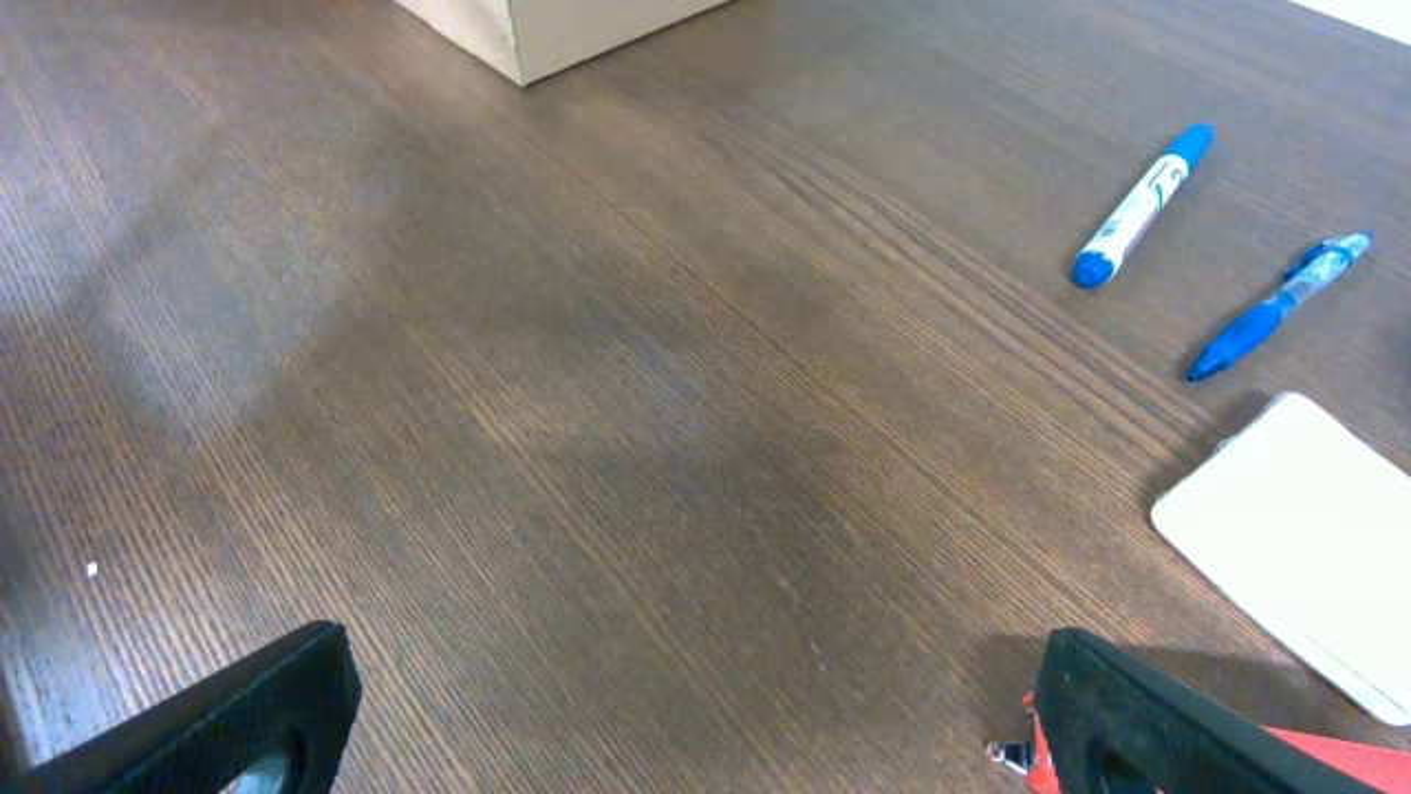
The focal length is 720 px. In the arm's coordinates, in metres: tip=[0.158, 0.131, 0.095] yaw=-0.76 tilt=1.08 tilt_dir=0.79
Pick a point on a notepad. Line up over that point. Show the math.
Notepad: pixel (1286, 517)
Where the gripper would land: (677, 790)
Gap right in the image ≈ 0.189 m
Gap up in the image ≈ 0.077 m
Image right, in the arm's axes = (cos(yaw), sin(yaw)) = (cos(-0.76), sin(-0.76)) = (0.725, -0.689)
Image up, in the arm's axes = (-sin(yaw), cos(yaw)) = (0.689, 0.725)
Move = gap right × image right + gap up × image up = 0.189 × (0.725, -0.689) + 0.077 × (0.689, 0.725) = (0.190, -0.074) m
New position = tip + move = (0.158, 0.131) + (0.190, -0.074) = (0.348, 0.057) m
Length of the move = √(0.190² + (-0.074)²) = 0.204 m
Lined up to begin with (within 0.02 m)? 0.204 ≥ 0.02, so no
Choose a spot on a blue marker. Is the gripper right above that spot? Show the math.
Blue marker: pixel (1330, 256)
Where the gripper would land: (677, 790)
Gap right in the image ≈ 0.273 m
Gap up in the image ≈ 0.205 m
Image right, in the arm's axes = (cos(yaw), sin(yaw)) = (cos(-0.76), sin(-0.76)) = (0.725, -0.689)
Image up, in the arm's axes = (-sin(yaw), cos(yaw)) = (0.689, 0.725)
Move = gap right × image right + gap up × image up = 0.273 × (0.725, -0.689) + 0.205 × (0.689, 0.725) = (0.339, -0.039) m
New position = tip + move = (0.158, 0.131) + (0.339, -0.039) = (0.497, 0.092) m
Length of the move = √(0.339² + (-0.039)²) = 0.341 m
Lined up (within 0.02 m)? 0.341 ≥ 0.02, so no
